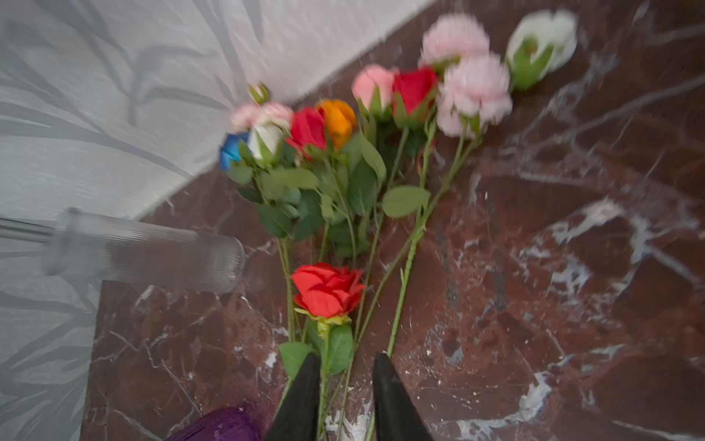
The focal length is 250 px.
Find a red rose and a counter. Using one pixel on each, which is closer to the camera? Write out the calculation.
Red rose: at (328, 290), depth ≈ 24.8 cm
Counter: at (534, 305), depth ≈ 21.8 cm
Depths: 21.8 < 24.8
Answer: counter
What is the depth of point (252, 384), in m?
0.341
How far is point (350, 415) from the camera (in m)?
0.270
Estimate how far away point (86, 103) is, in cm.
39.7
